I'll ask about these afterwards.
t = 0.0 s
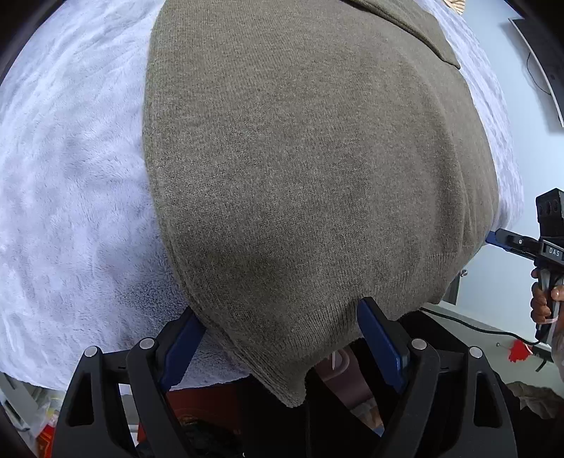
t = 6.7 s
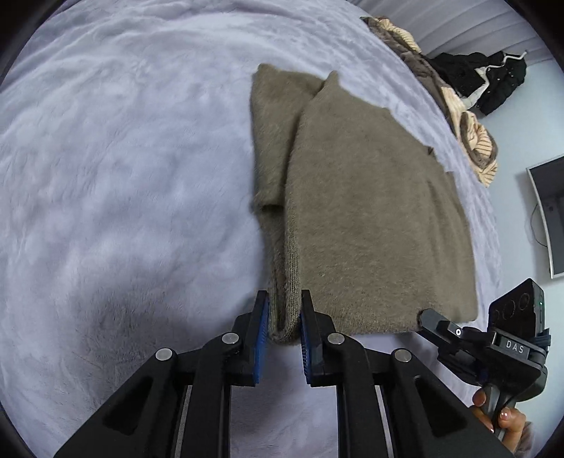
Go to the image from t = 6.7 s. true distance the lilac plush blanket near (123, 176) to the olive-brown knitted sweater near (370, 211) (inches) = 7.0
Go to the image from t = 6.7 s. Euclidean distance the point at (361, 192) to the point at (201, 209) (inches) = 4.8
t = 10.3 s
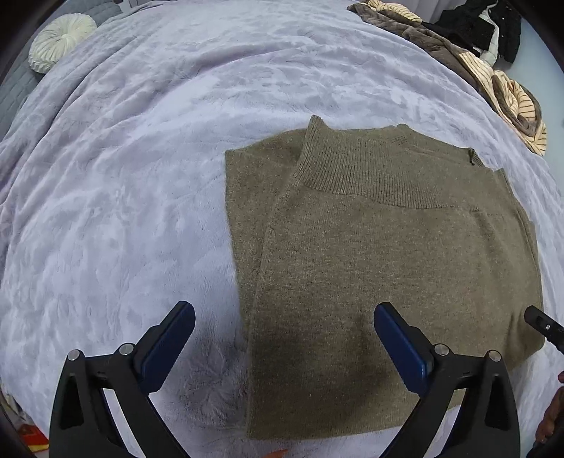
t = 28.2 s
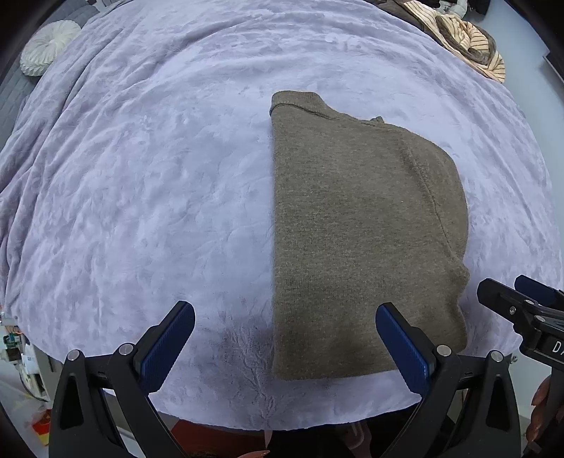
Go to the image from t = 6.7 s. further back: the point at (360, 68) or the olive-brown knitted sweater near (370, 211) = point at (360, 68)
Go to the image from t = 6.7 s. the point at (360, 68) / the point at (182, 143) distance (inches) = 13.0
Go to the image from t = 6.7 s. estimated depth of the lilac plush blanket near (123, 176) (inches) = 4.0
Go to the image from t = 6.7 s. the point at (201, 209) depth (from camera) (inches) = 4.8
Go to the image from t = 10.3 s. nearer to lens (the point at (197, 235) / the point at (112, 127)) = point at (197, 235)
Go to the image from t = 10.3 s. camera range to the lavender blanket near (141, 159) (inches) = 7.0
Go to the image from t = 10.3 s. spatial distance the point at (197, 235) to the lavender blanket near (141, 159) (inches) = 4.5
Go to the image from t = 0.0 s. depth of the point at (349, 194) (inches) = 4.5
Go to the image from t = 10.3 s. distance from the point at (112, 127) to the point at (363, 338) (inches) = 14.1
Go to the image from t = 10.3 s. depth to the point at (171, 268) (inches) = 5.9
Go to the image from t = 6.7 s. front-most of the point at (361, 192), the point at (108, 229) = point at (108, 229)
